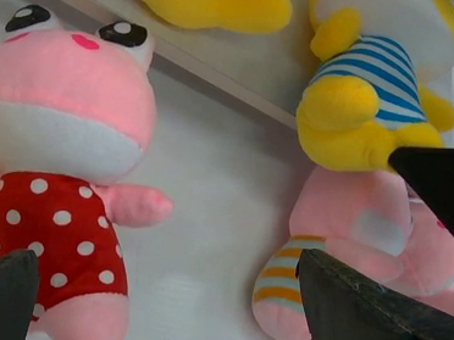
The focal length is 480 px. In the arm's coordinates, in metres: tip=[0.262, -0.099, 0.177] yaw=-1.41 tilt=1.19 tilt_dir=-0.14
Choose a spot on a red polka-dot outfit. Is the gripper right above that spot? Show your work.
Red polka-dot outfit: at (51, 215)
Going straight down, the gripper lands at: (48, 274)
Offset right in the image ~ 0.000 m
Offset up in the image ~ 0.029 m
Image right, in the arm's axes = (cos(yaw), sin(yaw)) = (cos(-1.41), sin(-1.41)) = (0.160, -0.987)
Image up, in the arm's axes = (-sin(yaw), cos(yaw)) = (0.987, 0.160)
Move = offset right * image right + offset up * image up = 0.000 * (0.160, -0.987) + 0.029 * (0.987, 0.160) = (0.029, 0.005) m
New position = tip + move = (0.262, -0.099) + (0.029, 0.005) = (0.291, -0.094) m
Distance to move = sqrt(0.029**2 + 0.005**2) = 0.029 m
Lined up (within 0.02 m)? 0.029 >= 0.02, so no
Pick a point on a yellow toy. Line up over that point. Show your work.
Yellow toy: at (385, 20)
Going straight down, the gripper lands at: (48, 274)
Offset right in the image ~ 0.204 m
Offset up in the image ~ 0.177 m
Image right, in the arm's axes = (cos(yaw), sin(yaw)) = (cos(-1.41), sin(-1.41)) = (0.160, -0.987)
Image up, in the arm's axes = (-sin(yaw), cos(yaw)) = (0.987, 0.160)
Move = offset right * image right + offset up * image up = 0.204 * (0.160, -0.987) + 0.177 * (0.987, 0.160) = (0.207, -0.173) m
New position = tip + move = (0.262, -0.099) + (0.207, -0.173) = (0.469, -0.272) m
Distance to move = sqrt(0.207**2 + (-0.173)**2) = 0.270 m
Lined up to begin with (within 0.02 m)? 0.270 >= 0.02, so no
